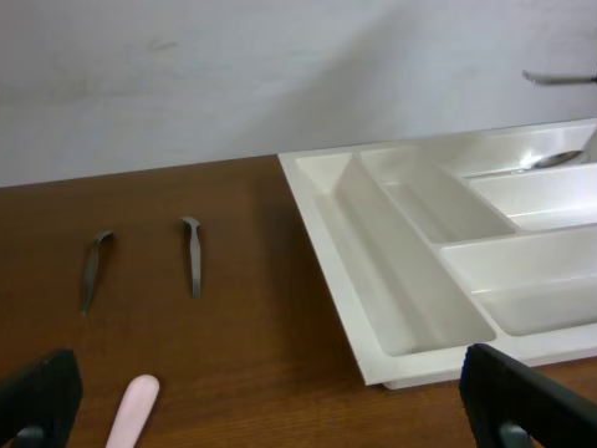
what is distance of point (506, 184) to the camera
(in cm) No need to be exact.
Close to 44 cm.

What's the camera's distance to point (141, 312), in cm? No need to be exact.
It's 34 cm away.

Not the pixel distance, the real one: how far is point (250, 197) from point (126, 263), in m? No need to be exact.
Just about 0.17 m.

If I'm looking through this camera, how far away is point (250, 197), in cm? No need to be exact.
It's 51 cm away.

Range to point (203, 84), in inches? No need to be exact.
Estimated at 22 in.

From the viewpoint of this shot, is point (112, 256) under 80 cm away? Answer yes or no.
yes

